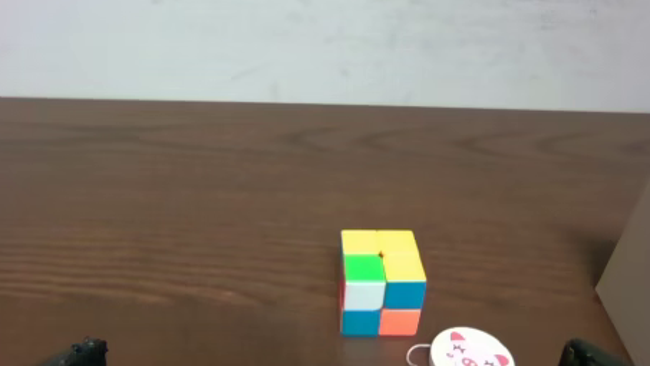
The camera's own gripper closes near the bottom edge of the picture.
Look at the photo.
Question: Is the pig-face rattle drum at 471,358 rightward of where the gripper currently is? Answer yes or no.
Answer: yes

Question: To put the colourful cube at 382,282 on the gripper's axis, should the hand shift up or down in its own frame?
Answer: In the end effector's frame, the vertical direction toward the colourful cube at 382,282 is down.

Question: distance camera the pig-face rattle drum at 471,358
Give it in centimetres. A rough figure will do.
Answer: The camera is 28 cm from the pig-face rattle drum at 471,358.

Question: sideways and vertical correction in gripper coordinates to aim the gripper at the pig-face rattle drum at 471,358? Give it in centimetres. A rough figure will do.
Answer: Aligning the claw with the pig-face rattle drum at 471,358 in gripper coordinates takes 9 cm to the right and 14 cm down.

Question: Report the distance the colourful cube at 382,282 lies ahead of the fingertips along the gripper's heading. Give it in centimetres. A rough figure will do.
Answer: About 16 cm, forward only.

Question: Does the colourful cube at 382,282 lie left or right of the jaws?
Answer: Should be right.

